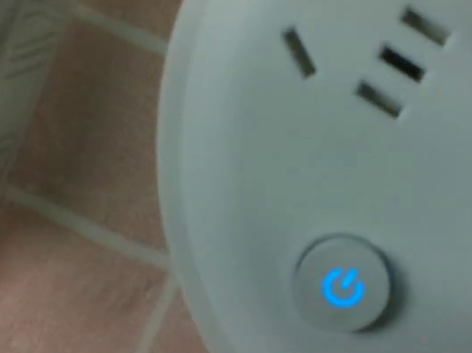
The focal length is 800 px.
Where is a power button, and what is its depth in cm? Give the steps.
Pixel: (341, 279)
Endpoints: (293, 283), (390, 283)
Size in the image = 390 - 293 = 97 px
Real size ≈ 1.5 cm
Depth = focal length · real size / size in the image = 800 · 1.5 / 97 = 12.4 cm
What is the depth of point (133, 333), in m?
0.165
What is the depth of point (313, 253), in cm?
12.7
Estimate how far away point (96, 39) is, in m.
0.155
